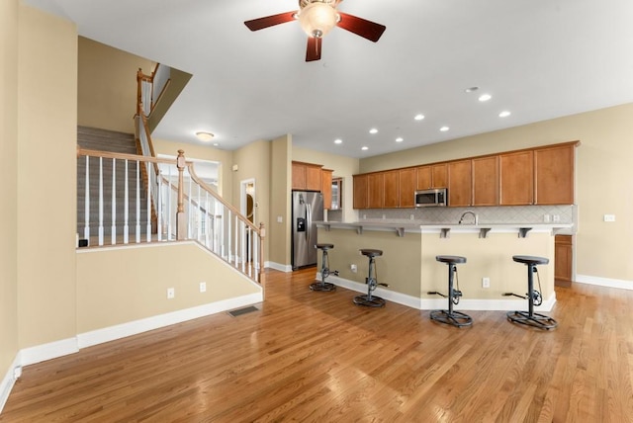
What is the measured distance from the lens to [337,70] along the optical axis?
3.07 metres

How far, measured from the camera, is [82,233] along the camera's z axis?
11.6ft

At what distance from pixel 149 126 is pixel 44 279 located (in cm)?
414

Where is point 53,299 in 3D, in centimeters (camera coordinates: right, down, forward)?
(-228, 77, 226)

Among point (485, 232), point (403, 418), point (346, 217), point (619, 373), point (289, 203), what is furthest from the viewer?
point (346, 217)

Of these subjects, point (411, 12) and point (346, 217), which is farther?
point (346, 217)

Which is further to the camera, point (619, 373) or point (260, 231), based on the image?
point (260, 231)

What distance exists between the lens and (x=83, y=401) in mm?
1748

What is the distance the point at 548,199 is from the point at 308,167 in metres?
4.77

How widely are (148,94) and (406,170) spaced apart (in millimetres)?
6221

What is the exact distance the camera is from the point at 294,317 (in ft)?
10.4

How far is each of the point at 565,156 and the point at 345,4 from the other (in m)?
4.80

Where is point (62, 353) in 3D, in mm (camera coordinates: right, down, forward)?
(-2247, 1257, 2303)

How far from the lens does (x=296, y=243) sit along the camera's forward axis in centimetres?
574

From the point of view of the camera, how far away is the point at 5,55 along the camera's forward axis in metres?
1.82

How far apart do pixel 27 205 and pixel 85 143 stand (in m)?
3.32

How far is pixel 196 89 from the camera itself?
3.59 meters

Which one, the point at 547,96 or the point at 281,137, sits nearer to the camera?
the point at 547,96

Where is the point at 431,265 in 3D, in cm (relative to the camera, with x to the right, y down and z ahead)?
(152, 71, 344)

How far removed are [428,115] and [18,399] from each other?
18.6ft

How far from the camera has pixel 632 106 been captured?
4125 millimetres

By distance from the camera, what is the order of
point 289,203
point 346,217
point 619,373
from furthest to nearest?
point 346,217 > point 289,203 > point 619,373

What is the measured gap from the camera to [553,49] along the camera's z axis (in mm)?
2678
